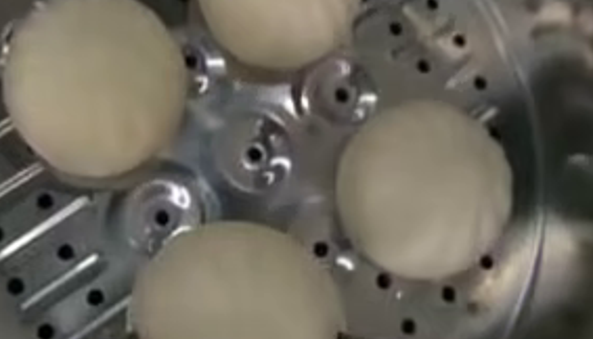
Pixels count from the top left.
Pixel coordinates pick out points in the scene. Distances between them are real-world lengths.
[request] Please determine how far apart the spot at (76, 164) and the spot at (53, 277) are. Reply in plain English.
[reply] The estimated distance from the spot at (53, 277) to the spot at (76, 164) is 5.1 centimeters.
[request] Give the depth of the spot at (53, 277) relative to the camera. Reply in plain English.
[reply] The spot at (53, 277) is at a depth of 27.3 centimeters.
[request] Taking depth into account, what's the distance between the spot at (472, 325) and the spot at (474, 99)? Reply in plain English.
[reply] Going straight from the spot at (472, 325) to the spot at (474, 99) covers 10.4 centimeters.
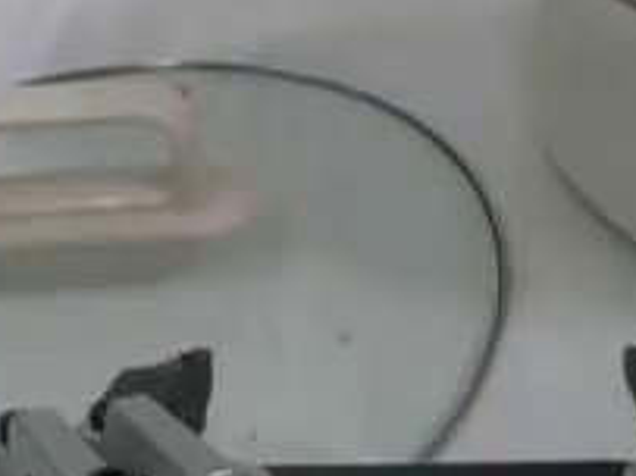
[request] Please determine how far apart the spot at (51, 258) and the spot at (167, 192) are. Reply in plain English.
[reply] The estimated distance from the spot at (167, 192) to the spot at (51, 258) is 5.9 centimeters.
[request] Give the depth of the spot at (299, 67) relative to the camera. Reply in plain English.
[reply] The spot at (299, 67) is at a depth of 47.3 centimeters.
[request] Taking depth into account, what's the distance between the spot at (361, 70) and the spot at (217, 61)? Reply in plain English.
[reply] Going straight from the spot at (361, 70) to the spot at (217, 61) covers 7.0 centimeters.
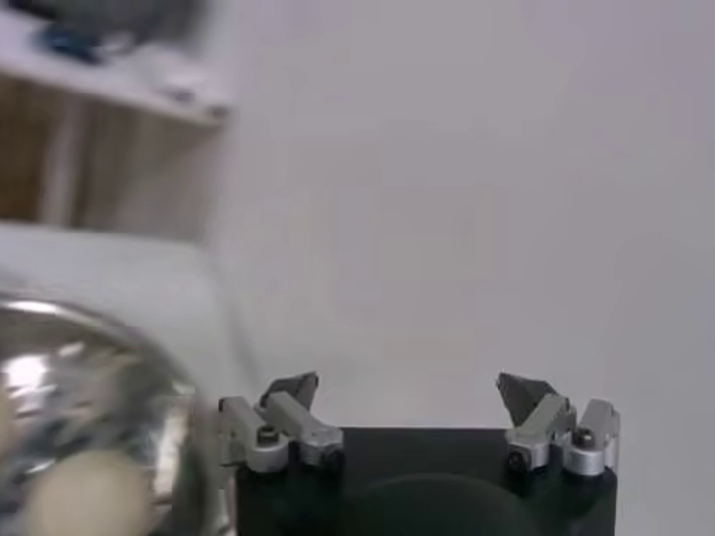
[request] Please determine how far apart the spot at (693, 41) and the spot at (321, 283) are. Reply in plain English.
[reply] The estimated distance from the spot at (321, 283) to the spot at (693, 41) is 42.0 centimeters.
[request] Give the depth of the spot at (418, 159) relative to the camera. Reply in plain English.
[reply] The spot at (418, 159) is at a depth of 45.1 centimeters.
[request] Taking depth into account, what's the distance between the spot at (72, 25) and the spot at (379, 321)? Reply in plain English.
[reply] Going straight from the spot at (72, 25) to the spot at (379, 321) covers 71.7 centimeters.
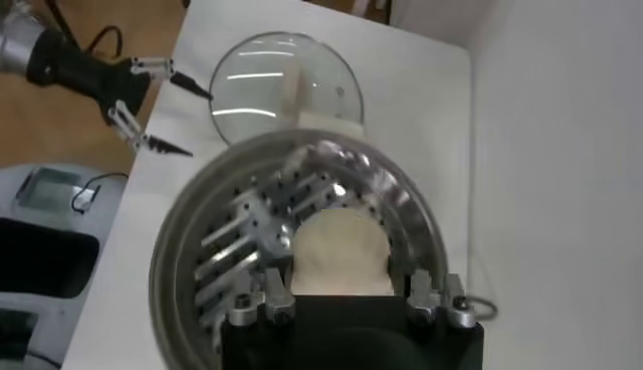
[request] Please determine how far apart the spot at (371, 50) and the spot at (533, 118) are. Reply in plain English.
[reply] The estimated distance from the spot at (533, 118) to the spot at (371, 50) is 32.8 centimeters.
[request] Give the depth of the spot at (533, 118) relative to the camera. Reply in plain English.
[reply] The spot at (533, 118) is at a depth of 50.7 centimeters.
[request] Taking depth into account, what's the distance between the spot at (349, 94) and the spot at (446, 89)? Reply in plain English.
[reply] Going straight from the spot at (349, 94) to the spot at (446, 89) covers 21.2 centimeters.
